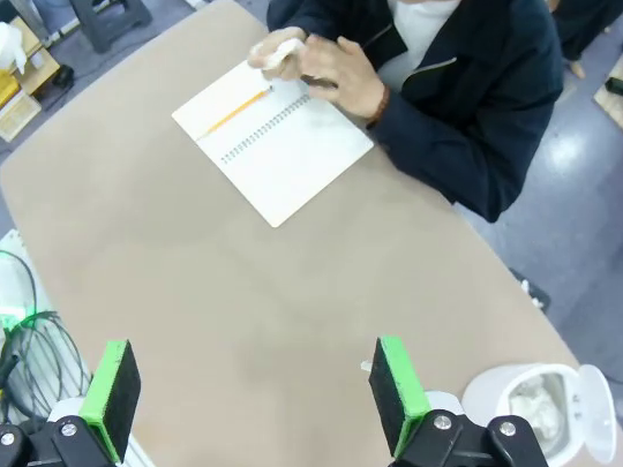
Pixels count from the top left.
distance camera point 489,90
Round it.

55 cm

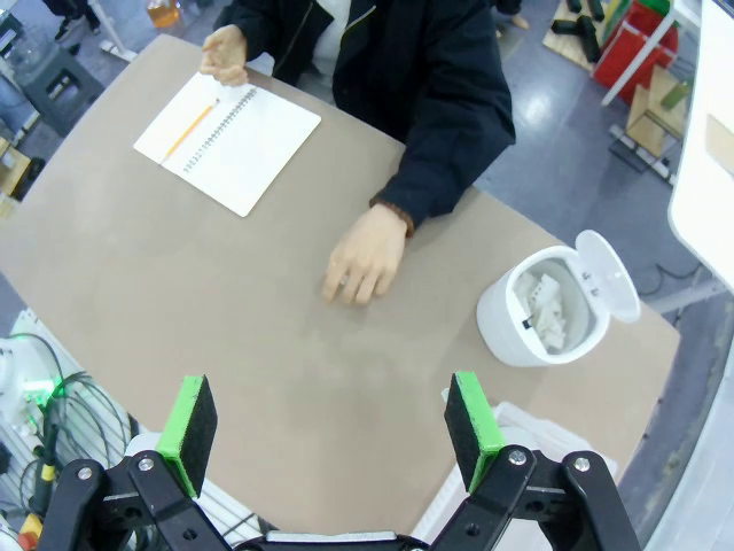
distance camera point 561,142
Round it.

167 cm

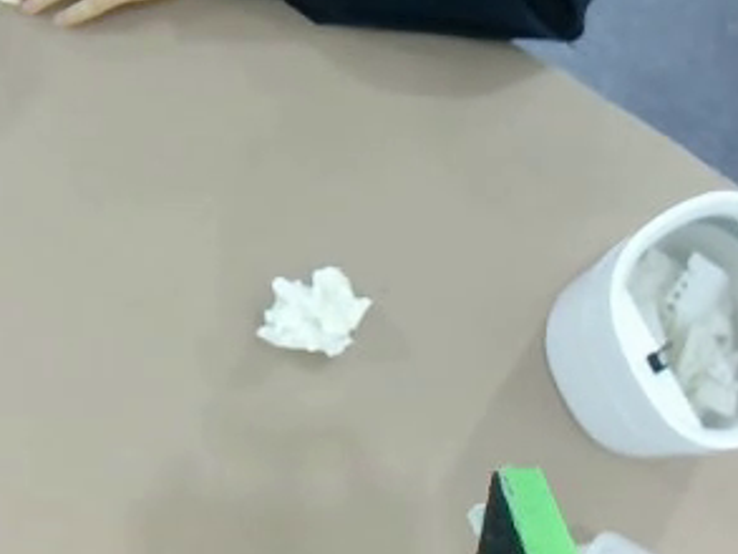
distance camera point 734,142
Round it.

164 cm

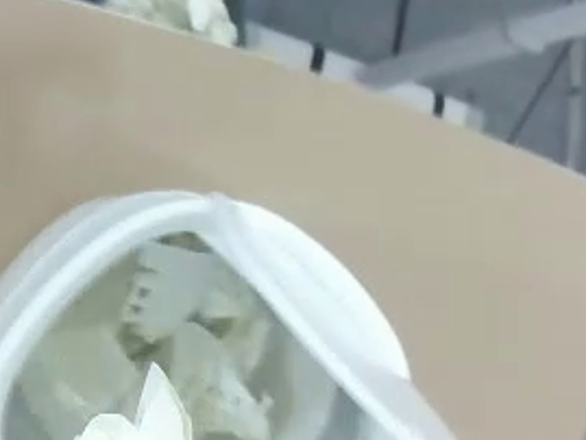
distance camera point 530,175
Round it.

44 cm

